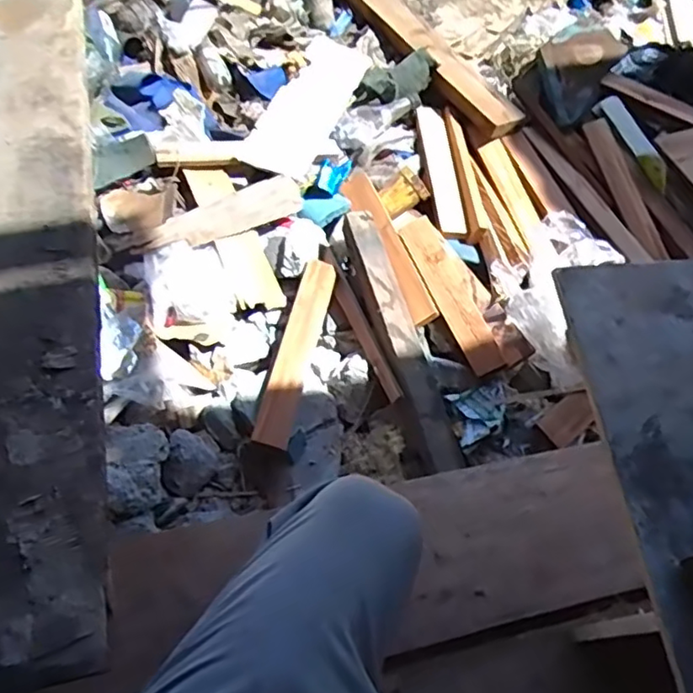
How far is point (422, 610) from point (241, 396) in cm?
43.8

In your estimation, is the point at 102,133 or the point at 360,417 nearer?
the point at 360,417

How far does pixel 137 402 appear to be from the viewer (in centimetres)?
99.4

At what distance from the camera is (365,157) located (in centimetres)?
125.4

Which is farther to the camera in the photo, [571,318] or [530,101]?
[530,101]

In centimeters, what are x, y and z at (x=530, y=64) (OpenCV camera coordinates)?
(41.3, -63.1, 139.3)

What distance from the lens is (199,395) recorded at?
40.48 inches

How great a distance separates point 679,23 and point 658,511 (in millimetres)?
1541

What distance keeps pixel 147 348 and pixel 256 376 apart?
0.640 feet

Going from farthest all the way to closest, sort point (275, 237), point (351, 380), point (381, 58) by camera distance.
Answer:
point (381, 58) > point (275, 237) > point (351, 380)

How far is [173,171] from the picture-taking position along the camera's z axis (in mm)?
1191

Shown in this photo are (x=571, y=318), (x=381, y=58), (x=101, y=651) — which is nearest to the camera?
(x=101, y=651)

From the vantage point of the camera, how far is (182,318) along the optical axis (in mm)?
1097

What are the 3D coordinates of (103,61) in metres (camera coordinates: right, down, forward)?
(-0.500, -0.588, 1.284)

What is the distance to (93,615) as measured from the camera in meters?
0.467

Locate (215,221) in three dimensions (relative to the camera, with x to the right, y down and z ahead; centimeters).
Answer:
(-23.7, -22.7, 113.9)

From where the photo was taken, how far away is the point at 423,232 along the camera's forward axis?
1.109 meters

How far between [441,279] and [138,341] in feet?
1.705

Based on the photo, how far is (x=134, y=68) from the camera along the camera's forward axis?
53.58 inches

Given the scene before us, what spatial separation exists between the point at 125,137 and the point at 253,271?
15.73 inches

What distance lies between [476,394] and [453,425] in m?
0.075

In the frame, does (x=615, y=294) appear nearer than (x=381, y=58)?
Yes

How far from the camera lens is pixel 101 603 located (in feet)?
1.552
